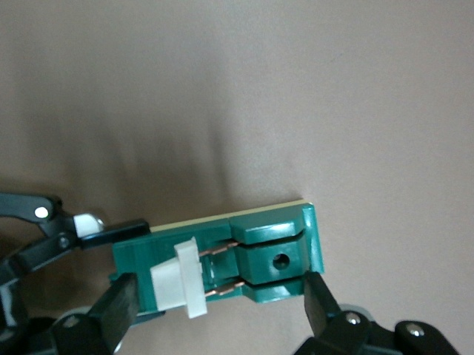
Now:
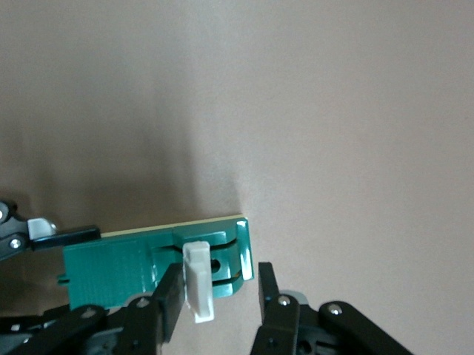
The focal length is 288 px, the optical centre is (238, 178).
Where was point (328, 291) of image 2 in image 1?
[407, 284]
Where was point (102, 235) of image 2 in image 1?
[152, 229]
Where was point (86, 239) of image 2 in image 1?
[135, 235]
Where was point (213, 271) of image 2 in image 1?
[282, 268]
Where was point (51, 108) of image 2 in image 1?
[87, 92]
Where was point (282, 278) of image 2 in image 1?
[352, 270]
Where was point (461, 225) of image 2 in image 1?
out of view
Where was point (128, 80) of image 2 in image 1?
[167, 54]
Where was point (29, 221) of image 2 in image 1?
[76, 218]
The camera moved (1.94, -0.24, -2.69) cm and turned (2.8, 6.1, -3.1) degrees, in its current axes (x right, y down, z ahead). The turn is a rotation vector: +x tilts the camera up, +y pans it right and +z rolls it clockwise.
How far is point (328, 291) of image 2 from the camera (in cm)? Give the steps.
In image 1: (407, 284)
Lens distortion: small
With the camera's turn undone = (407, 284) rotated by (-2.8, -6.1, 3.1) degrees = (365, 302)
Shift in x = 365 - 328 = 37 px
Pixels from centre = 365 - 238 = 127 px
Depth = (focal length * move right - pixels from centre * move ahead) / shift = (288 * 1.94 - 127 * (-2.69)) / 37 = (558.72 - (-341.63)) / 37 = 900.35 / 37 = 24.3 cm
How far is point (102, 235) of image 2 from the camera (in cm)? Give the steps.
In image 1: (152, 229)
Lens distortion: small
With the camera's turn undone = (152, 229) rotated by (-2.8, -6.1, 3.1) degrees = (113, 240)
Shift in x = 113 - 102 = 11 px
Pixels from centre = 113 - 238 = -125 px
Depth = (focal length * move right - pixels from centre * move ahead) / shift = (288 * 1.94 - (-125) * (-2.69)) / 11 = (558.72 - 336.25) / 11 = 222.47 / 11 = 20.2 cm
